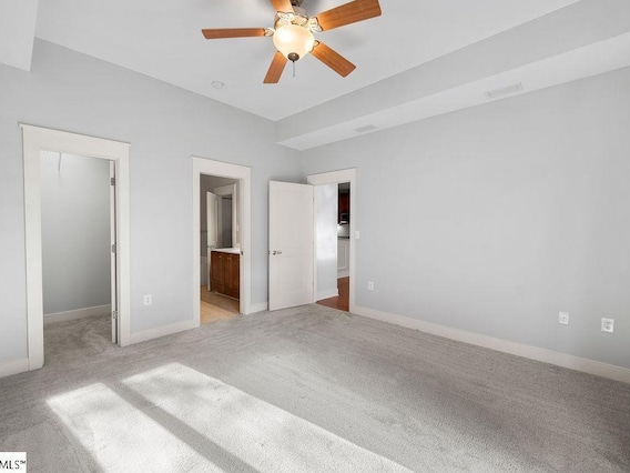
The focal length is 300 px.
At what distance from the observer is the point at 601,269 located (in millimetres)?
2633

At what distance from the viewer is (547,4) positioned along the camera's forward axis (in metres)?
2.27

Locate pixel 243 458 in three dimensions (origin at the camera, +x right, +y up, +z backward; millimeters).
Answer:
(-403, -1248, -1706)

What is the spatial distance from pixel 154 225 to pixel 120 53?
5.76 feet

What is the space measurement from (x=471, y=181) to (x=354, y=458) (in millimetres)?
2950

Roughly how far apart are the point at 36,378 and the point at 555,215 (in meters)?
4.87

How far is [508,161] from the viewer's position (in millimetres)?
3124

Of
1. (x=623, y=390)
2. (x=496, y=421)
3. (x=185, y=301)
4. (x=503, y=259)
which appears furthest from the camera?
(x=185, y=301)

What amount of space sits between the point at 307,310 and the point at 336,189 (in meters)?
2.26

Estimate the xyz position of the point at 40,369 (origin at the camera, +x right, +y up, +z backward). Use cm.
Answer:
(-249, -120, -276)

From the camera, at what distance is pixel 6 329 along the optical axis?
264 cm

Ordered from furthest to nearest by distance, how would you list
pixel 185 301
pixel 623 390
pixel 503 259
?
pixel 185 301 → pixel 503 259 → pixel 623 390

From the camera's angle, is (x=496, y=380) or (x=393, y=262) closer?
(x=496, y=380)

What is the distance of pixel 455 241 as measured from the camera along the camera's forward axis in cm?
353

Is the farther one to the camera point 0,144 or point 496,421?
point 0,144

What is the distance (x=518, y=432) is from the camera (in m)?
1.92

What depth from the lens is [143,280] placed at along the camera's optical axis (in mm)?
3450

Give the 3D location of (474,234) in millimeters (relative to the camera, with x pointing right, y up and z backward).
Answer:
(1790, 18, -3383)

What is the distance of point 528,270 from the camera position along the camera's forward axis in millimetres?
3021

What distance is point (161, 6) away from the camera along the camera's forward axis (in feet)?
7.66

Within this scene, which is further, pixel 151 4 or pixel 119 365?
pixel 119 365

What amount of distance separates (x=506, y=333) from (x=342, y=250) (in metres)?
5.14

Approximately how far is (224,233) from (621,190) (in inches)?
232
